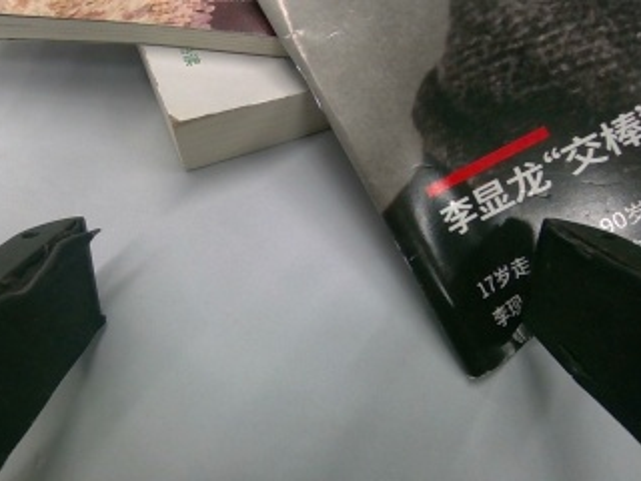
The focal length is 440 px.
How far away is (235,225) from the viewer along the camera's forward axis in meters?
0.10

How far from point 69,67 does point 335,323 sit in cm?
10.2

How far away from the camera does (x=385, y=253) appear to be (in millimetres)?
107

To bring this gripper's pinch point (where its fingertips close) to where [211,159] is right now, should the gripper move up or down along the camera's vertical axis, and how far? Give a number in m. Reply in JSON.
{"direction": "up", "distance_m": 0.022}

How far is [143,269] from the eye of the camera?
9.6 cm

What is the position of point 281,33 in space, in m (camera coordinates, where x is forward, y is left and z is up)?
(0.098, 0.009, 0.047)

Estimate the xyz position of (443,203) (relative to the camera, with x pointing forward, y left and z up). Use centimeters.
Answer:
(9.7, -2.7, 0.8)

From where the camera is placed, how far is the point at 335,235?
107 mm

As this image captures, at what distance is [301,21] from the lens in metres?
0.10

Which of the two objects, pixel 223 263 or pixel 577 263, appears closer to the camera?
pixel 577 263

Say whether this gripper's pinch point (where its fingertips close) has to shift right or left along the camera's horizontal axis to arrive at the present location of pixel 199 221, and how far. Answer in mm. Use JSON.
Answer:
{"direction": "left", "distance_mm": 29}

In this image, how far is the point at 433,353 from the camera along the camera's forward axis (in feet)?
0.32

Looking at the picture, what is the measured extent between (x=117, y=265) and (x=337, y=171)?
59 millimetres

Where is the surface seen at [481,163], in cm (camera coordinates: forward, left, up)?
(9.8, -3.5, 1.7)

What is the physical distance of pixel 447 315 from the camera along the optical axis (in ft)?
0.32

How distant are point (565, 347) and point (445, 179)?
0.131ft

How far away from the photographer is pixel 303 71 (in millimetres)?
98

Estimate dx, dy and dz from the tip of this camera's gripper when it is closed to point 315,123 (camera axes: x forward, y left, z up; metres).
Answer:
(0.002, 0.001, 0.032)

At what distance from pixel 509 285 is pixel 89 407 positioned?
3.46 inches

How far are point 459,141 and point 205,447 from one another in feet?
0.27

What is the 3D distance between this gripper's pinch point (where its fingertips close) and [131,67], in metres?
0.07

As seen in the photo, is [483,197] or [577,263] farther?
[483,197]

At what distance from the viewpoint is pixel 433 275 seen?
0.318 ft

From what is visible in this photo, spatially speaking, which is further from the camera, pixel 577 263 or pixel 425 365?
pixel 425 365
